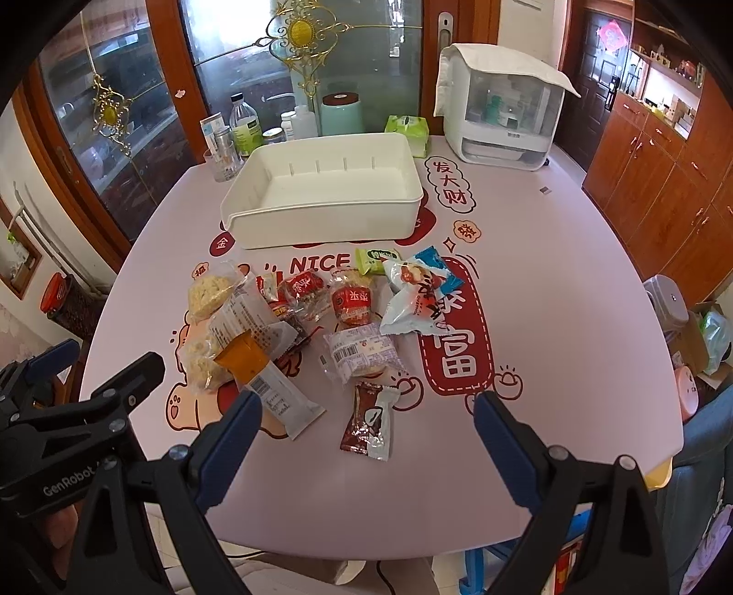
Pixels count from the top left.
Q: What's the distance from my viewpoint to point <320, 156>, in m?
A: 0.511 metres.
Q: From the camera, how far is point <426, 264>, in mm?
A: 376 millimetres.
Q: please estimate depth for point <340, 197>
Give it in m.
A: 0.494 metres.
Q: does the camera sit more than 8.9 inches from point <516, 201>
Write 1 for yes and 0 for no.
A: 1
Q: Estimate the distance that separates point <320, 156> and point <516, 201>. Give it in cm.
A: 41.8 centimetres.
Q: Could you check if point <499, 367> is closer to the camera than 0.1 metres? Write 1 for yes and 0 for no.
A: 0
